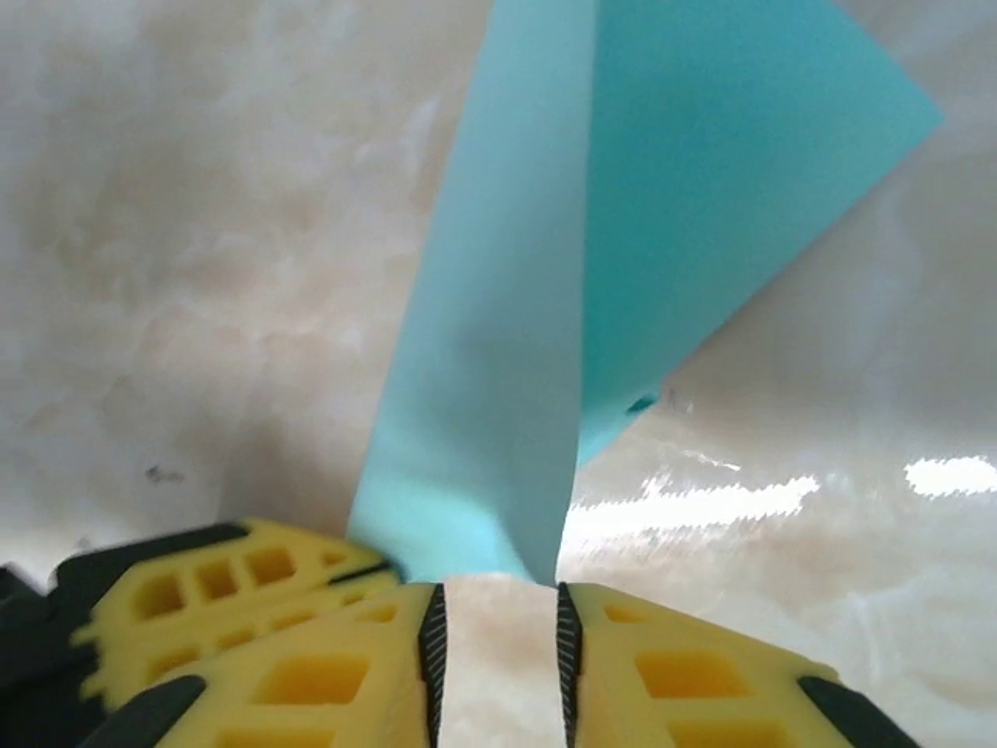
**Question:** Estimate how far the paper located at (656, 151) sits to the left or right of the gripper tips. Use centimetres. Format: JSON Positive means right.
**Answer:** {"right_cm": 2.7}

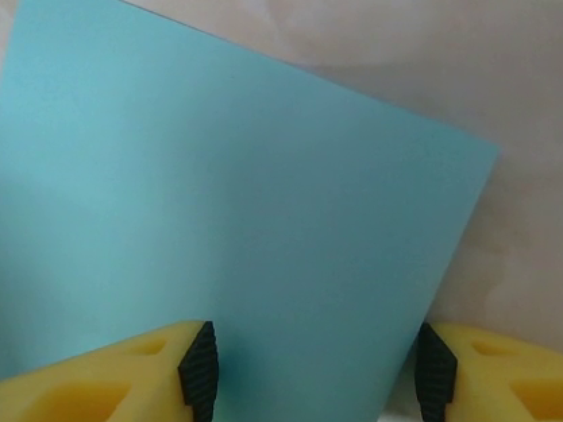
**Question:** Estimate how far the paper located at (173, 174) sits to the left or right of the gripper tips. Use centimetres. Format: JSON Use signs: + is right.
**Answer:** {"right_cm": -2.7}

